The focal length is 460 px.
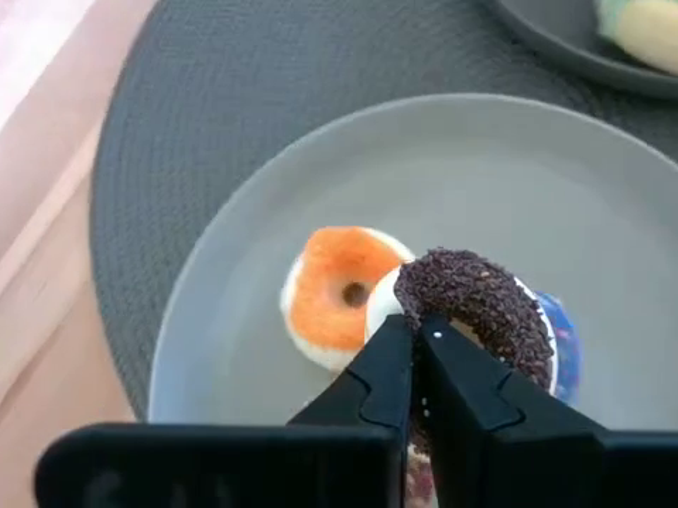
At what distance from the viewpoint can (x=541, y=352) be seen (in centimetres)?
10.3

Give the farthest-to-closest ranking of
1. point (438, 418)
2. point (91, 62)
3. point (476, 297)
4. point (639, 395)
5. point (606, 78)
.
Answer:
point (91, 62)
point (606, 78)
point (639, 395)
point (476, 297)
point (438, 418)

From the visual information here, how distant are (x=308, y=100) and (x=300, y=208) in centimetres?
5.9

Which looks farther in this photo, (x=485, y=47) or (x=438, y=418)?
(x=485, y=47)

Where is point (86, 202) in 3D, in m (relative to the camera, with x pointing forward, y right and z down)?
(0.218, -0.118, -0.024)

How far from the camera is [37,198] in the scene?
0.737ft

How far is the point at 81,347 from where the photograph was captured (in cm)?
19.6

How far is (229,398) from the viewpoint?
16.3 cm

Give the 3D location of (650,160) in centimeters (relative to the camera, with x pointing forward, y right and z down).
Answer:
(15.3, 10.8, -3.2)

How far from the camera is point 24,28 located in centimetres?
26.4

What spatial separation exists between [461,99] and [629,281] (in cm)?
8.9

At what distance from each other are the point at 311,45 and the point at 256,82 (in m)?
0.032

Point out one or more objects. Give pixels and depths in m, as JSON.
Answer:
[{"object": "dark sprinkled mini donut", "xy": [479, 299], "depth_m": 0.107}, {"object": "orange mini donut", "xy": [336, 291], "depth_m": 0.155}]

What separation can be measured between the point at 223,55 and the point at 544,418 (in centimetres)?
22.2

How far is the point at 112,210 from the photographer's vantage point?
0.696 ft

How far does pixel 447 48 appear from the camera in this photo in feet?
0.664

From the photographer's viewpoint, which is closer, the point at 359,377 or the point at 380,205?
the point at 359,377

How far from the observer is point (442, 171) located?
0.180 m
